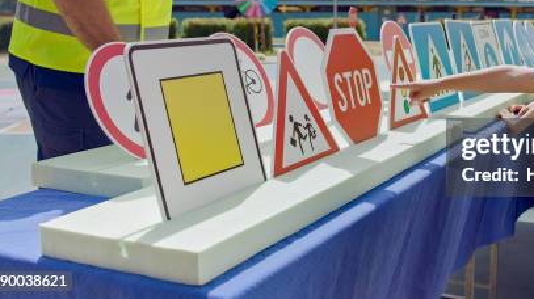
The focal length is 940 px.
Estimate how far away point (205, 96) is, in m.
2.20
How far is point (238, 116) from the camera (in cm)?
227.8
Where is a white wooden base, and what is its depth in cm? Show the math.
Location: (223, 219)
Edge pixels: (45, 253), (423, 156)
Apparent size = √((423 − 45)² + (253 − 156)²) = 390 px
Actual size ≈ 84.9 cm
Distance from the camera = focal length × actual size ÷ apparent size = 940 × 84.9 ÷ 390 = 204.6 cm
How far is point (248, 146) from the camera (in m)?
2.30
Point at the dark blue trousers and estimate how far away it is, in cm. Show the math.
Location: (57, 109)
Edge pixels: (13, 55), (84, 150)
Apparent size = √((84 − 13)² + (150 − 55)²) = 119 px
Actual size ≈ 33.5 cm
Distance from the camera = focal length × actual size ÷ apparent size = 940 × 33.5 ÷ 119 = 264.6 cm
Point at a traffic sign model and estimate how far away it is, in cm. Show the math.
Location: (193, 121)
Edge pixels: (173, 41), (213, 201)
Apparent size = √((213 − 173)² + (201 − 41)²) = 165 px
Actual size ≈ 37.8 cm
Distance from the camera = focal length × actual size ÷ apparent size = 940 × 37.8 ÷ 165 = 215.3 cm
